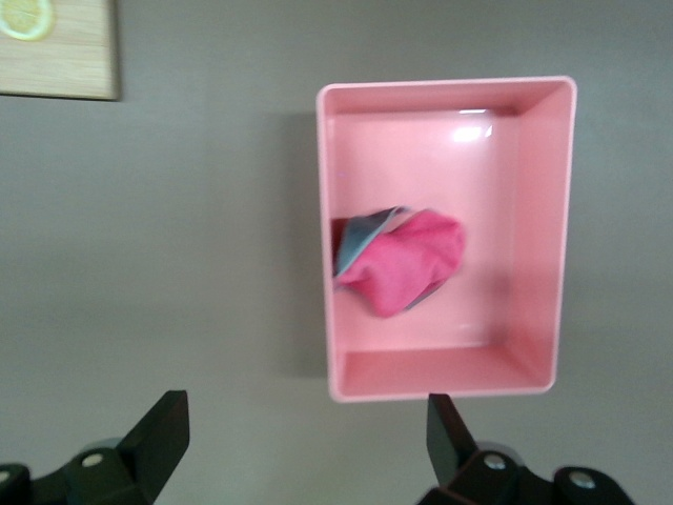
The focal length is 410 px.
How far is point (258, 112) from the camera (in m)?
0.471
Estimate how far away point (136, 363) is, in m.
0.528
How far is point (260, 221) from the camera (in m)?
0.495
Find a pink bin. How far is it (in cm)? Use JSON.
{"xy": [477, 149], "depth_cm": 48.2}
